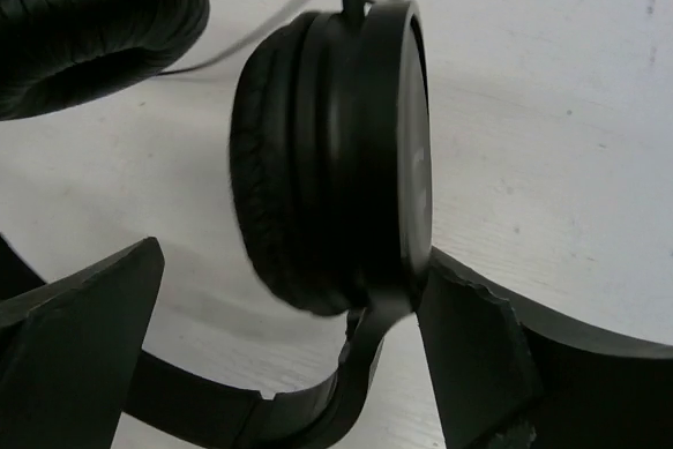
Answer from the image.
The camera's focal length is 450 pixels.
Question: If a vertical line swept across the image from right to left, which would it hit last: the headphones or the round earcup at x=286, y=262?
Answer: the headphones

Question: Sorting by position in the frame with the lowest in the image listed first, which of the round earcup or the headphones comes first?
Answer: the round earcup

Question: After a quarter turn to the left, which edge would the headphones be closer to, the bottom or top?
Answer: bottom

